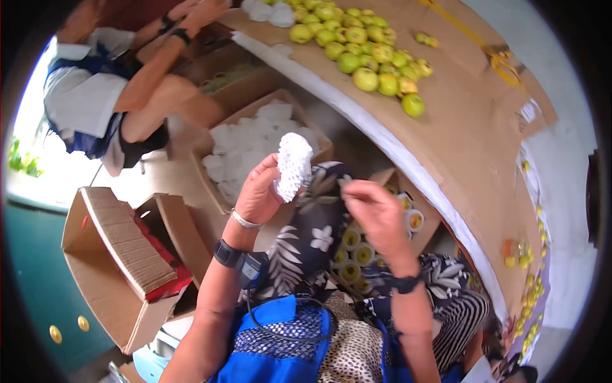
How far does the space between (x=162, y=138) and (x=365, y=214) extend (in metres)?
0.724

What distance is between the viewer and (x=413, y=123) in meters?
0.428

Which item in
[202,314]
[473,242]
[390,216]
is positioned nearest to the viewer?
[390,216]

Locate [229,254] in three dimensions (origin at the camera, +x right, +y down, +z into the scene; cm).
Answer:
(-11.4, 8.6, 27.4)

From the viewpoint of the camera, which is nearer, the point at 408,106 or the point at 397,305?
the point at 397,305

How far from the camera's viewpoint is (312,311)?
262 millimetres

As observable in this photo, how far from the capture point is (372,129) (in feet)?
1.401

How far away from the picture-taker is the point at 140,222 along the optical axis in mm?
491

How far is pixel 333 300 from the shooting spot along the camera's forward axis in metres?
0.376

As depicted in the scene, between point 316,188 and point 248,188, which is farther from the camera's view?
point 316,188

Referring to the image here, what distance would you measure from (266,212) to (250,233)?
0.139 feet

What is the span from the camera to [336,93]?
433 mm

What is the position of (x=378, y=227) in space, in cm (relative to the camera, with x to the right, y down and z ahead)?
(9.4, 3.7, 23.4)

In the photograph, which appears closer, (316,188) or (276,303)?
(276,303)

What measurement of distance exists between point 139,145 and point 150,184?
1.066 feet

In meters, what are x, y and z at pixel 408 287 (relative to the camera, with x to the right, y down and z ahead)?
(0.159, 0.137, 0.245)

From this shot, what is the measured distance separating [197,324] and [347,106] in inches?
21.25

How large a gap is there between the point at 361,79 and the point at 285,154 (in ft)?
1.047

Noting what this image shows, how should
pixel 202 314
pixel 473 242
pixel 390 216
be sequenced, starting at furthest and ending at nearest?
pixel 473 242
pixel 202 314
pixel 390 216

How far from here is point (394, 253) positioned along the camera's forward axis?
23.1 cm

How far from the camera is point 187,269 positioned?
19.16 inches

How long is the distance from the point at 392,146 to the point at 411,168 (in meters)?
0.072

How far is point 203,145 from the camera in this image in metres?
0.534
